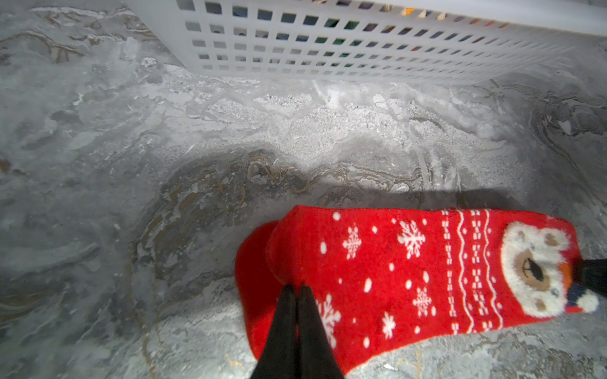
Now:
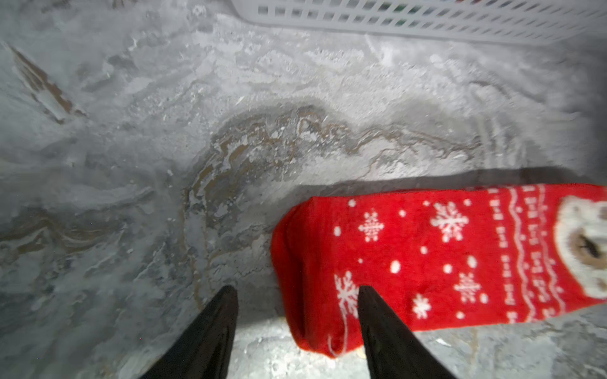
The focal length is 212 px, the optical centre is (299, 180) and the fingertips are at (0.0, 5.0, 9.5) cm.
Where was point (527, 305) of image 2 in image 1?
[467, 317]
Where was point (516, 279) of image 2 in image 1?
[457, 293]
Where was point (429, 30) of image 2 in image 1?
[372, 73]
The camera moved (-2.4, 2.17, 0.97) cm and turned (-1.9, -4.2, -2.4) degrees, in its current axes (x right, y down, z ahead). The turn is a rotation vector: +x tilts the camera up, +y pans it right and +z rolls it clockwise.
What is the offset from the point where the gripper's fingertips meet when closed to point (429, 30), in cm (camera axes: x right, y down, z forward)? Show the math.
In image 1: (372, 73)
Lens distortion: small
Without the rotation = (372, 73) rotated by (1.9, 4.2, 2.4) degrees = (396, 64)
Shift in y = 64 - 30 = 34 px
Pixels from centre = 64 - 180 = -116 px
Depth = (focal length * move down - pixels from centre * move ahead) / shift = (212 * 2.17 - (-116) * 0.97) / 34 = (460.04 - (-112.52)) / 34 = 572.56 / 34 = 16.8 cm
Right of the camera ≈ 10.3 cm
Down from the camera ≈ -11.1 cm
From the fingertips = (right, down, depth) - fingertips = (10.3, -11.1, 16.8) - (0.0, 5.0, 9.5) = (10.3, -16.1, 7.3) cm
Would closing now pinch that exact spot? no
